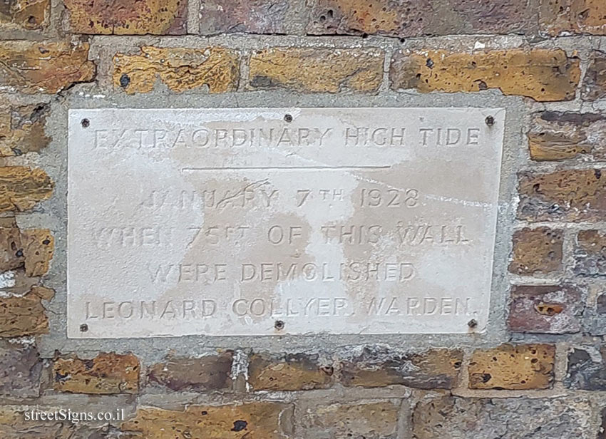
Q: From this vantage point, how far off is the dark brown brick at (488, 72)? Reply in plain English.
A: In camera coordinates, the dark brown brick at (488, 72) has a depth of 1.5 m.
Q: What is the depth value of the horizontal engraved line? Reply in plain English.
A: The depth at the horizontal engraved line is 1.5 m.
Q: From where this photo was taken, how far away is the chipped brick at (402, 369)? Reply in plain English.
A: The chipped brick at (402, 369) has a depth from the camera of 1.5 m.
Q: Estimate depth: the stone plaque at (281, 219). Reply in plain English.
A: The depth of the stone plaque at (281, 219) is 1.5 m.
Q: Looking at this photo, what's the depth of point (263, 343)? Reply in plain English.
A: Measured from the camera, point (263, 343) is 1.5 m away.
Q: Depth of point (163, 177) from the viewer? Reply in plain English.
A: The photo places point (163, 177) at a depth of 1.5 m.
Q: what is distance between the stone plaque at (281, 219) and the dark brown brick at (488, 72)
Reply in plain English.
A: The distance from the stone plaque at (281, 219) to the dark brown brick at (488, 72) is 0.3 m.
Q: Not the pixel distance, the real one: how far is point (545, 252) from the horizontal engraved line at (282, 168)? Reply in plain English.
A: The straight-line distance between point (545, 252) and the horizontal engraved line at (282, 168) is 0.3 m.
